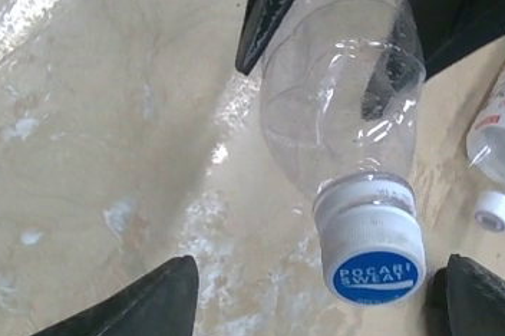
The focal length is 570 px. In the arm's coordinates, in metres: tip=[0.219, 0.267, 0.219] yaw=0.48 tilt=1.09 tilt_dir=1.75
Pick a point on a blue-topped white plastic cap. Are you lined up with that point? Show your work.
Blue-topped white plastic cap: pixel (372, 259)
Spot straight below the gripper: (147, 275)
Offset right in the picture: about 0.015 m
Offset up in the picture: about 0.003 m
Picture right, in the arm's axes = (cos(yaw), sin(yaw)) = (cos(0.48), sin(0.48)) = (0.887, 0.462)
Picture up, in the arm's axes = (-sin(yaw), cos(yaw)) = (-0.462, 0.887)
Move = offset right * picture right + offset up * picture up = 0.015 * (0.887, 0.462) + 0.003 * (-0.462, 0.887) = (0.012, 0.010) m
Target = tip + move = (0.219, 0.267) + (0.012, 0.010) = (0.231, 0.277) m
Distance to move = sqrt(0.012^2 + 0.010^2) = 0.016 m
Lined up (within 0.02 m)? 0.016 < 0.02, so yes
